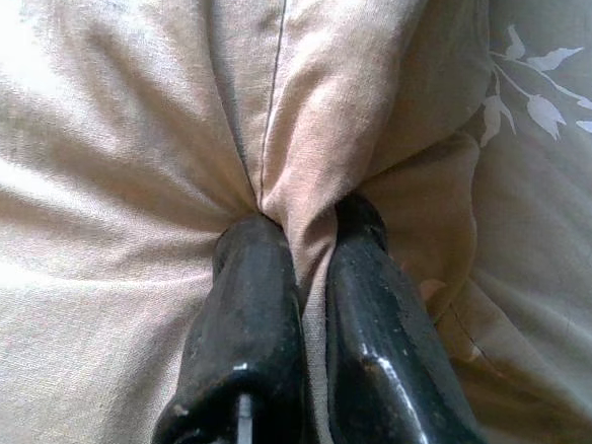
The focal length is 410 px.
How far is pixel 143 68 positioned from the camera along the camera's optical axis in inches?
3.29

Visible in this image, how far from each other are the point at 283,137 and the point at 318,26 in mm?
21

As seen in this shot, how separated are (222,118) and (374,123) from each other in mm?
33

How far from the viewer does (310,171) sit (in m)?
0.073

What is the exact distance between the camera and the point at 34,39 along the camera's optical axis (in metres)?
0.090

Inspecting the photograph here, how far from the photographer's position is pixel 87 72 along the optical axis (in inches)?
3.45

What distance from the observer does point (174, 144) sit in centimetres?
9.0

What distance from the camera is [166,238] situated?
9.4cm

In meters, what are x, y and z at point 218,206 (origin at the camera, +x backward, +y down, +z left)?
(-0.093, -0.004, 0.018)

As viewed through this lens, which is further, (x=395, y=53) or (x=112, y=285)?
(x=112, y=285)

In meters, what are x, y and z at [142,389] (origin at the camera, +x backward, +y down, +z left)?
(-0.080, 0.033, 0.030)

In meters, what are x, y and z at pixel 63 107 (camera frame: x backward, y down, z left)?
(-0.089, -0.025, 0.052)

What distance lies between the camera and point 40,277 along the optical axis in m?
0.091

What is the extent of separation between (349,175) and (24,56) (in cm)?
7.9

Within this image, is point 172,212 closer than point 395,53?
No

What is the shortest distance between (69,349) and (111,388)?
13 millimetres

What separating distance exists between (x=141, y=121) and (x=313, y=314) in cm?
5.6

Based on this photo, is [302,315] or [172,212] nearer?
[302,315]

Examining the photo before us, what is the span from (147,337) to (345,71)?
0.065m

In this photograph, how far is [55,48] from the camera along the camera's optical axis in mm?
89

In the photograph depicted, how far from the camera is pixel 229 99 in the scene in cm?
8.6
